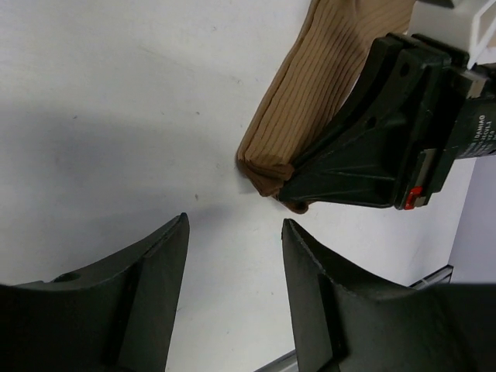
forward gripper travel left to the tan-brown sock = 13.4 cm.
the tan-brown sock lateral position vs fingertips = Right by 6.0 cm.
